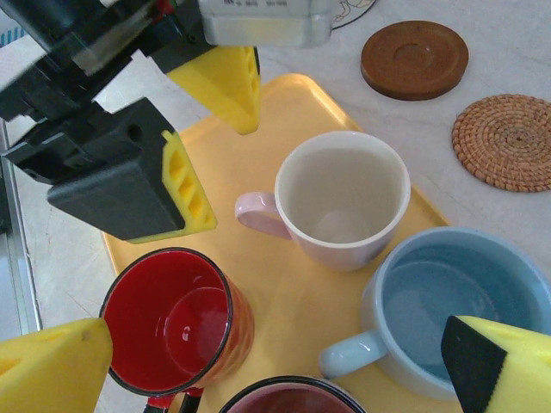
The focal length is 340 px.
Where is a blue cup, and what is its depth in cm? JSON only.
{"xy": [456, 302], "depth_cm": 25.3}
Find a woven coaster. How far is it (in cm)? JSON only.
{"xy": [508, 141], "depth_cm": 30.6}
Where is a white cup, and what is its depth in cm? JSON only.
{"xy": [343, 198], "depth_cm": 28.0}
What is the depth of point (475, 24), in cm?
37.9
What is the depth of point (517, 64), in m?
0.346
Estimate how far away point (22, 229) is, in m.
0.369
